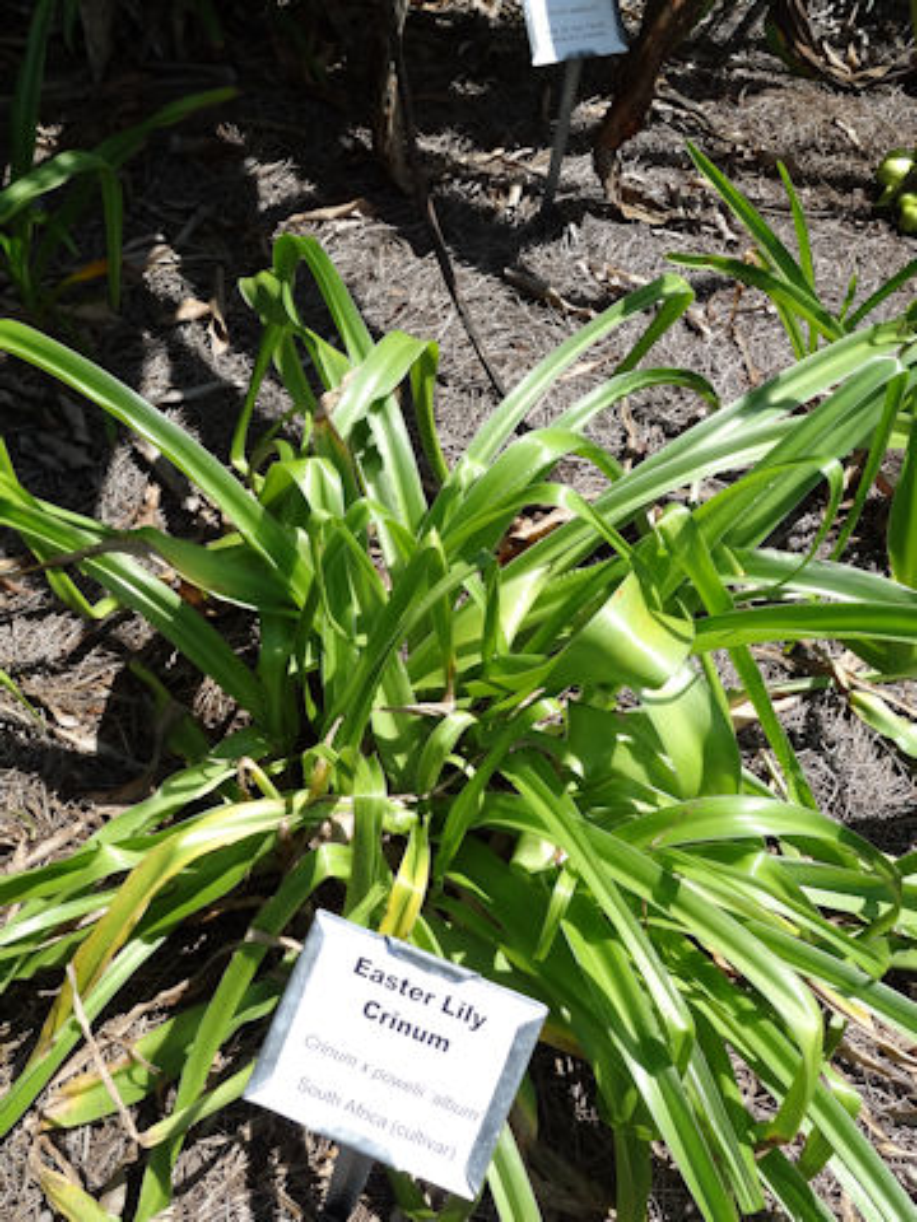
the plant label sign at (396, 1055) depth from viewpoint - 1.15 m.
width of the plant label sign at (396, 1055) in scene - 0.12 m.
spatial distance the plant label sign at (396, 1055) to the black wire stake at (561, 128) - 1.01 m.
